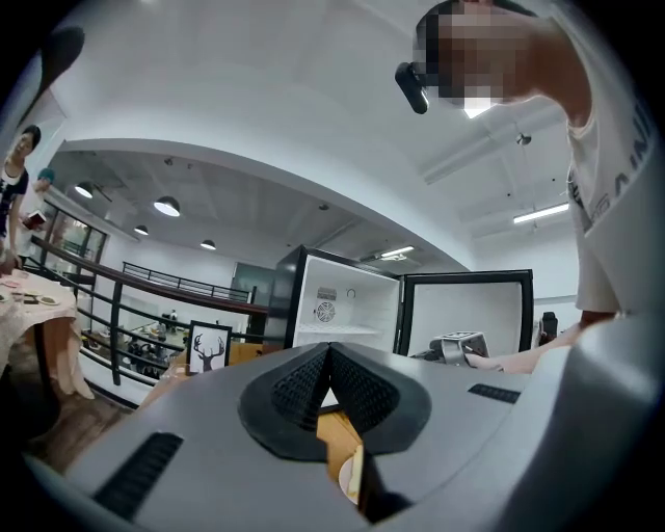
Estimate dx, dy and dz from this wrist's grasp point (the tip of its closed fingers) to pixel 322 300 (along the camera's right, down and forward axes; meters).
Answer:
(-0.034, 0.087, 0.514)

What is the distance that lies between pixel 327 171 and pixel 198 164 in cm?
249.8

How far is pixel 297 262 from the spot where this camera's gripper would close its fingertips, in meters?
0.29

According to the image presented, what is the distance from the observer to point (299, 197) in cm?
291.3

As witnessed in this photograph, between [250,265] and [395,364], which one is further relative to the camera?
[250,265]

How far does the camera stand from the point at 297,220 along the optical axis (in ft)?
12.15

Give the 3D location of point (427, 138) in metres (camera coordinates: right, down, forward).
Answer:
(1.536, -1.991, 1.803)

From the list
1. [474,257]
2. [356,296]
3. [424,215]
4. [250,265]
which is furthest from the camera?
[250,265]

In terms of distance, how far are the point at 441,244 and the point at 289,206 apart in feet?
10.14

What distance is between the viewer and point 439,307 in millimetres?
433

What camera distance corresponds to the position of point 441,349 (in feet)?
0.62

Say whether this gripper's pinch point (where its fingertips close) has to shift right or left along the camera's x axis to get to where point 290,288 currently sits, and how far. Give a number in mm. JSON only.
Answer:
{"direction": "left", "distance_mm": 105}

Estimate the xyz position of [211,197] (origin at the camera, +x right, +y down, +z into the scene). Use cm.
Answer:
(-266.3, -155.2, 290.8)

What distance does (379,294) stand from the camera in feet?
2.03

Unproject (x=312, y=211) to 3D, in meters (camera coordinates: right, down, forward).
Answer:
(-0.365, -1.195, 3.301)

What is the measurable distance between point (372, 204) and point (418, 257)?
354.4 cm

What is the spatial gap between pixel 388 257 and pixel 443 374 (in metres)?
5.08

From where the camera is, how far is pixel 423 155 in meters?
2.09

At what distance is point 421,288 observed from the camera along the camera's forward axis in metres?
0.49

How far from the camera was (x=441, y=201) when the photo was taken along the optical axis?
8.927 feet

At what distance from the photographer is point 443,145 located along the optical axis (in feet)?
5.95

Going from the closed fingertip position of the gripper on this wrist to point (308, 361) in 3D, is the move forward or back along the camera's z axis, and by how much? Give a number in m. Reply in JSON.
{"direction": "back", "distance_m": 0.027}

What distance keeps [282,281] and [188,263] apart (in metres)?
6.34

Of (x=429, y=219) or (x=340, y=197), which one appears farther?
(x=429, y=219)

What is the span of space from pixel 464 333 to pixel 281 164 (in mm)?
1620

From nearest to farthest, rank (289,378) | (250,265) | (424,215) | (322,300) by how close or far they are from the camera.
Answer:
(289,378), (322,300), (424,215), (250,265)

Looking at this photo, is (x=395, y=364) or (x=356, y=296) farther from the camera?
(x=356, y=296)
